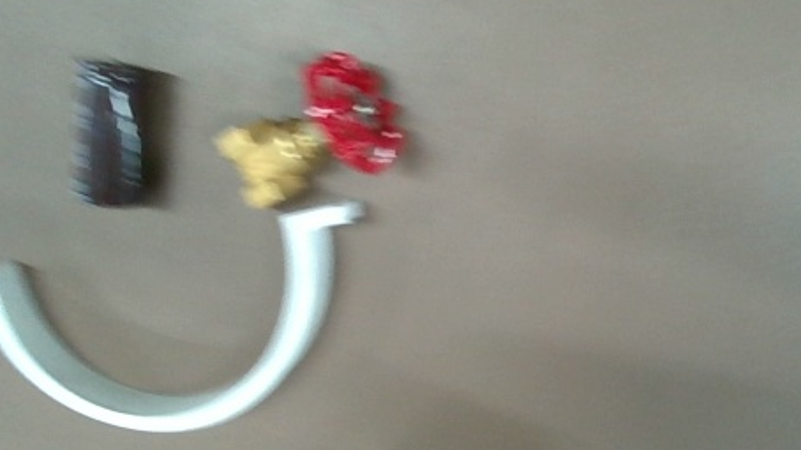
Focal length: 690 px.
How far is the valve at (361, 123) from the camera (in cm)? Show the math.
Physical span: about 4.9 cm
Opposite edges: (320, 57), (389, 166)
Apparent span = sqrt((389 - 320)^2 + (166 - 57)^2) = 129 px
Distance = focal length * physical span / apparent span = 690 * 4.9 / 129 = 26.2 cm
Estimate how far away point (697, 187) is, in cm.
29.7
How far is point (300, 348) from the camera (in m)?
0.313
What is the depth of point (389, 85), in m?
0.298
